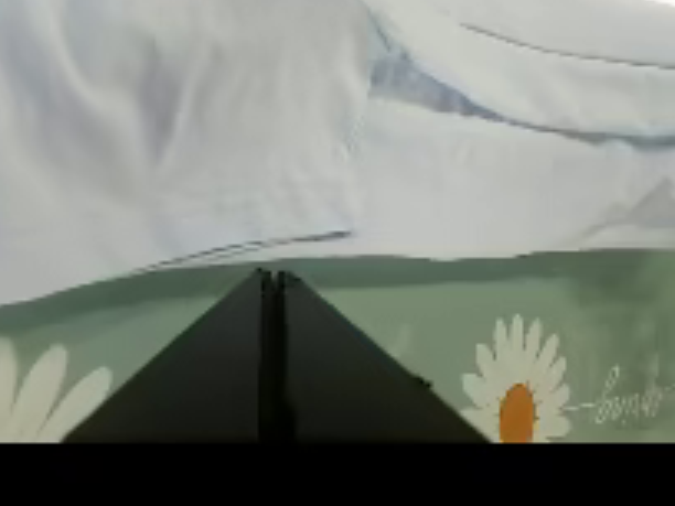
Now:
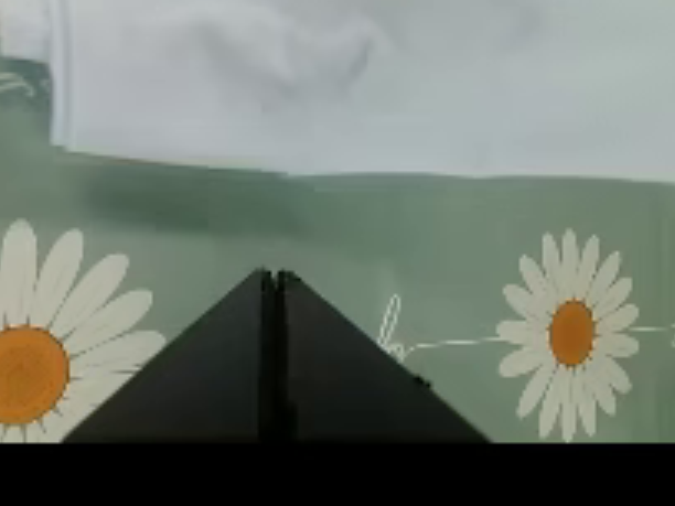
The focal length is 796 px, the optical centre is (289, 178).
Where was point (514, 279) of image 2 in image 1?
[469, 367]
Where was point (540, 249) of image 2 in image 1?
[492, 336]
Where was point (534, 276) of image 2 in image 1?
[487, 361]
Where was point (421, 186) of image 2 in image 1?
[393, 277]
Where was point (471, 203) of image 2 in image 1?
[435, 291]
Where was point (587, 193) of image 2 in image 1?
[531, 277]
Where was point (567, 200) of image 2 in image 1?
[515, 285]
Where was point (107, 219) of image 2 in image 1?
[94, 326]
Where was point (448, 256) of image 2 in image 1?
[415, 346]
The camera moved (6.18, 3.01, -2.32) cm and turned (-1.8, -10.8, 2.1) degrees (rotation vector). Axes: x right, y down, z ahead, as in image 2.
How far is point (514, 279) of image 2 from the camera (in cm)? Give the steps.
Same point in image 1: (469, 367)
Lens distortion: small
Without the rotation = (469, 367) rotated by (1.8, 10.8, -2.1) degrees = (641, 342)
Disparity in x = 641 - 514 = 127 px
Pixels from centre = 641 - 289 = 352 px
Depth = (focal length × move right - pixels from centre × move ahead) / disparity = (796 × 6.18 - 352 × (-2.32)) / 127 = (4919.28 - (-816.64)) / 127 = 5735.92 / 127 = 45.2 cm
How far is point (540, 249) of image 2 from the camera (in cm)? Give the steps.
Same point in image 1: (492, 336)
Lens distortion: small
Without the rotation = (492, 336) rotated by (1.8, 10.8, -2.1) degrees = (666, 309)
Disparity in x = 666 - 540 = 126 px
Pixels from centre = 666 - 289 = 377 px
Depth = (focal length × move right - pixels from centre × move ahead) / disparity = (796 × 6.18 - 377 × (-2.32)) / 126 = (4919.28 - (-874.64)) / 126 = 5793.92 / 126 = 46.0 cm
